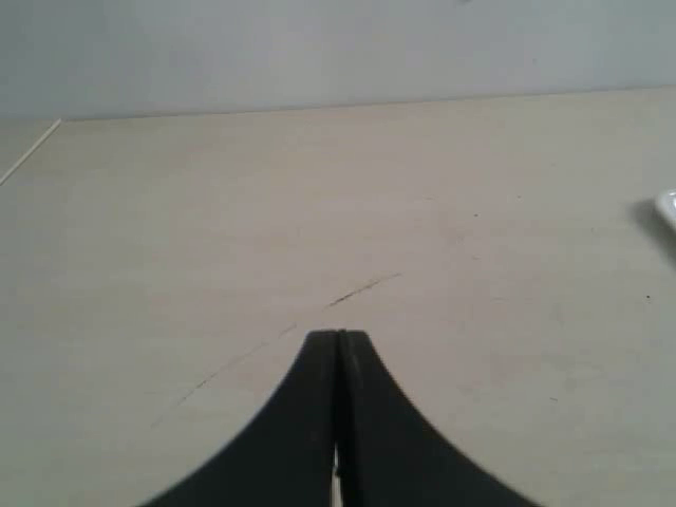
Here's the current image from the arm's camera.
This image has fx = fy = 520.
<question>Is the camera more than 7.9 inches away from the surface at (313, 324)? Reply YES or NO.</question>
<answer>YES</answer>
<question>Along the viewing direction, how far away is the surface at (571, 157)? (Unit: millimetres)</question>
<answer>~529 millimetres</answer>
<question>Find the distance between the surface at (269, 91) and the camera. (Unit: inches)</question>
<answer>~26.0 inches</answer>
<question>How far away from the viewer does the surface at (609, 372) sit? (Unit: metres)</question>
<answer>~0.317 metres</answer>
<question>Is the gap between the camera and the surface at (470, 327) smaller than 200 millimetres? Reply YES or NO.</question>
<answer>NO</answer>
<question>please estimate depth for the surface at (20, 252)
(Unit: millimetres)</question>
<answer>~448 millimetres</answer>
